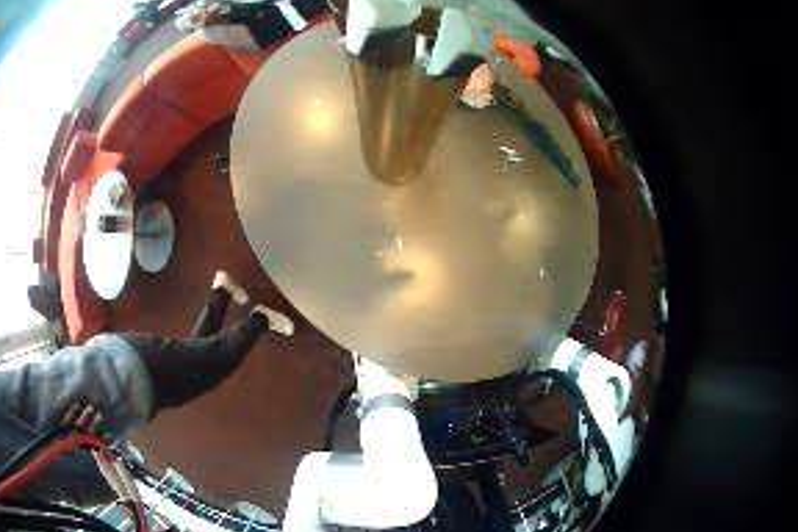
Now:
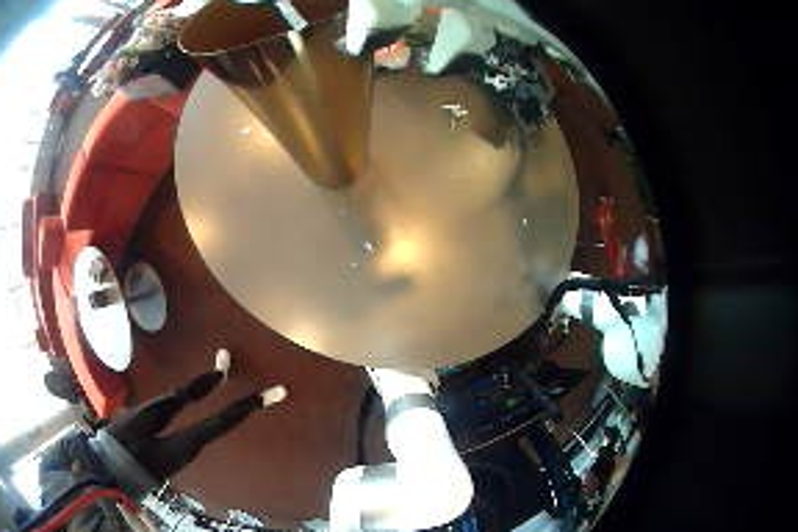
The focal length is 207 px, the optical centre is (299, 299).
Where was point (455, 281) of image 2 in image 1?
[463, 302]
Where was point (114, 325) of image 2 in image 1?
[116, 254]
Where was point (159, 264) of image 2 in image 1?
[177, 208]
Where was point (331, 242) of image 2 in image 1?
[363, 228]
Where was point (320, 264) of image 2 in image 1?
[346, 245]
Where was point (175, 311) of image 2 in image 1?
[177, 259]
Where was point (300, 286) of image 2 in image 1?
[321, 260]
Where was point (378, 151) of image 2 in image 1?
[431, 164]
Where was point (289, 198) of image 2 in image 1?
[338, 176]
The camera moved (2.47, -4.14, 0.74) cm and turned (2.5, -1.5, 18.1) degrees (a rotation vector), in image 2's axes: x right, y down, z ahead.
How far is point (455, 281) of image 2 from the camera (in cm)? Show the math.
Match in image 1: (463, 302)
Lens distortion: too large to triangulate
Depth by eye: about 28.1 cm
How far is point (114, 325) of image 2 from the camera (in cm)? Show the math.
Match in image 1: (116, 254)
Lens distortion: too large to triangulate
Depth by eye: about 102.9 cm
